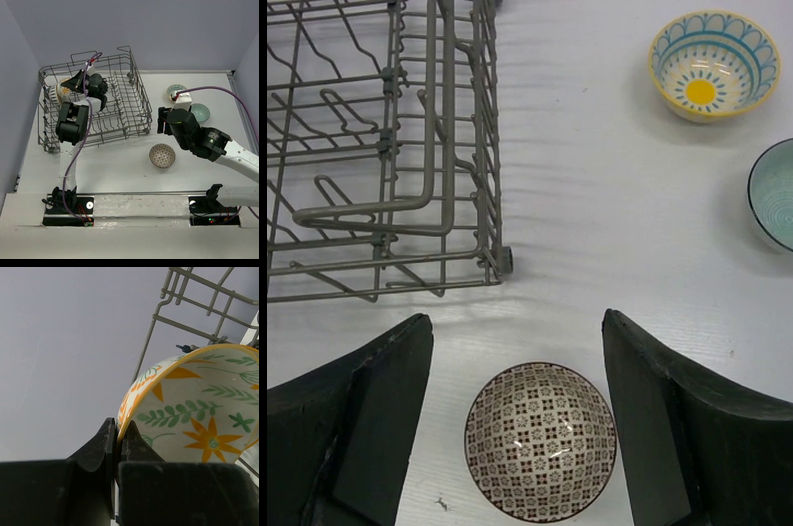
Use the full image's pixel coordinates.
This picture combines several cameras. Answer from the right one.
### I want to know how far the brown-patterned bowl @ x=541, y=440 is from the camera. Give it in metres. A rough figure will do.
0.37 metres

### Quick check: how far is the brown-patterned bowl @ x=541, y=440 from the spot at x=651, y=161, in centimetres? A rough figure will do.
29 centimetres

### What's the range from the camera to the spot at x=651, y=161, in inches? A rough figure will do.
18 inches

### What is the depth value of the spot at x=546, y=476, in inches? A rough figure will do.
14 inches

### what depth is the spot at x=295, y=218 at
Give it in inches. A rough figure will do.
8 inches

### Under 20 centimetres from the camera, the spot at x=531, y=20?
nope

